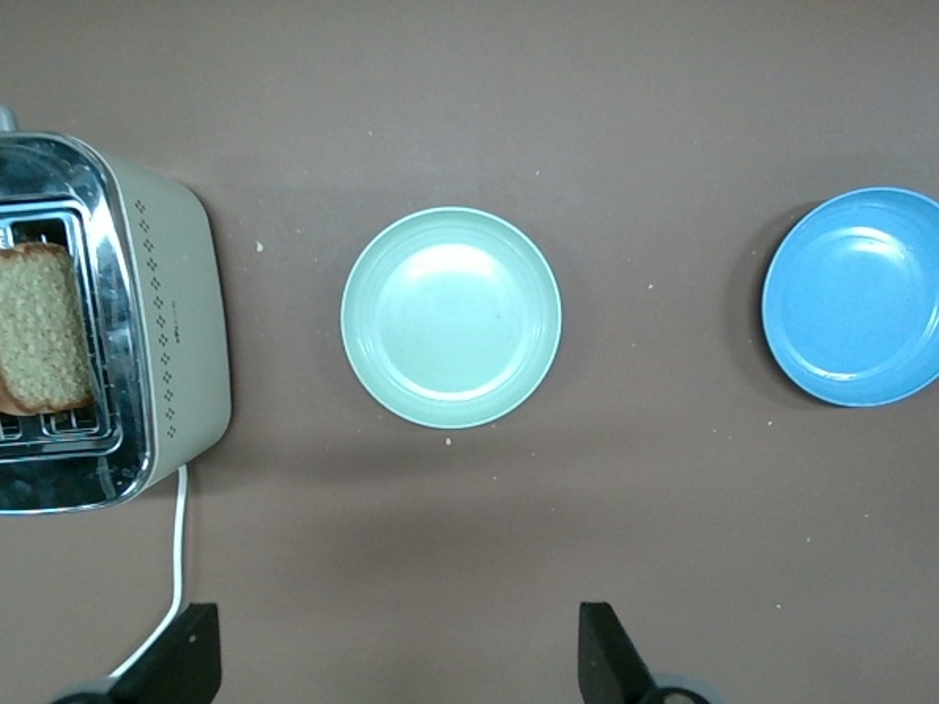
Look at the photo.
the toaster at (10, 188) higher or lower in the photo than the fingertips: higher
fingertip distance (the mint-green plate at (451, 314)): 16.7 inches
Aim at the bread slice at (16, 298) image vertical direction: up
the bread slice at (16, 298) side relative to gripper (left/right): left
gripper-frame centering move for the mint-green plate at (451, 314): right by 0.8 inches, up by 3.6 inches
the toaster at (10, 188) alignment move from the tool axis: left by 10.2 inches, up by 6.5 inches
